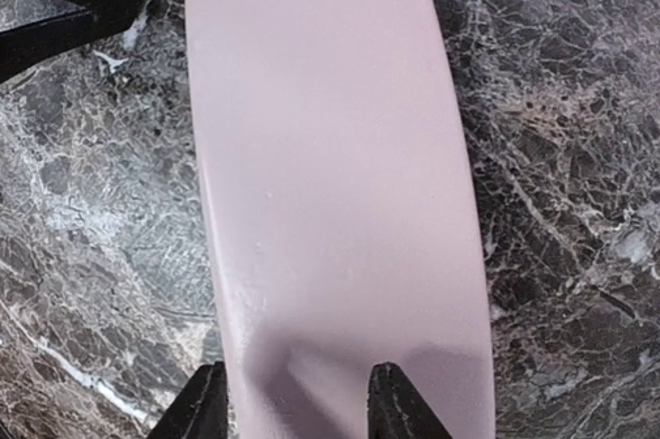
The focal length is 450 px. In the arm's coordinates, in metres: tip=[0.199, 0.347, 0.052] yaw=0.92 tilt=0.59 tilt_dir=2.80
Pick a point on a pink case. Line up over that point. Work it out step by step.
Pink case: at (339, 192)
Going straight down, the gripper lands at: (305, 371)
Gap right in the image ≈ 0.008 m
Gap up in the image ≈ 0.045 m
Image right, in the arm's axes = (cos(yaw), sin(yaw)) = (cos(0.92), sin(0.92)) = (0.606, 0.796)
Image up, in the arm's axes = (-sin(yaw), cos(yaw)) = (-0.796, 0.606)
Move = gap right * image right + gap up * image up = 0.008 * (0.606, 0.796) + 0.045 * (-0.796, 0.606) = (-0.031, 0.034) m
New position = tip + move = (0.199, 0.347) + (-0.031, 0.034) = (0.168, 0.381) m
Distance to move = sqrt((-0.031)^2 + 0.034^2) = 0.046 m
Lined up before the move (within 0.02 m)? 0.046 >= 0.02, so no
